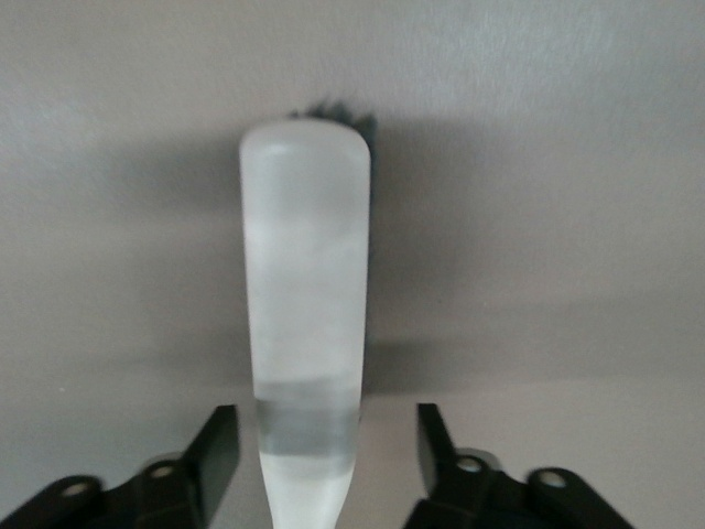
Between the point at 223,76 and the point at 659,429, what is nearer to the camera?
the point at 223,76

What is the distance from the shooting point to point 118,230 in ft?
0.604

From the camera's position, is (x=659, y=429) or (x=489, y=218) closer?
(x=489, y=218)

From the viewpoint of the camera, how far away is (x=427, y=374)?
0.193 meters

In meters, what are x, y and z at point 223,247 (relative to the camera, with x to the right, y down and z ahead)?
(-0.056, -0.008, 0.182)

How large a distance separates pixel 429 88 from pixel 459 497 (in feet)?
0.425

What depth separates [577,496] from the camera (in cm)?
9.7

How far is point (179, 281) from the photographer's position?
0.622 ft

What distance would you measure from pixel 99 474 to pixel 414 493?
0.573 feet

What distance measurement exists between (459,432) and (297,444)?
0.085 metres

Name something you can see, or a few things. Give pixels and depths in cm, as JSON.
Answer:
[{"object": "brush handle", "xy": [308, 320], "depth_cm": 14.3}]

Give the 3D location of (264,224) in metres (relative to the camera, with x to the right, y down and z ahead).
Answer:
(-0.028, -0.013, 0.134)

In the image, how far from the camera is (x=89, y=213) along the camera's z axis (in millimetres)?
183

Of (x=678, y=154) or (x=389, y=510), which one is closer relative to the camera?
(x=678, y=154)

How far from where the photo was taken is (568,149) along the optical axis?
15.5cm

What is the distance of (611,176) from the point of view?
157 millimetres

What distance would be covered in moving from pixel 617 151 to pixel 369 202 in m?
0.093

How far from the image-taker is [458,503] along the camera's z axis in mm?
92
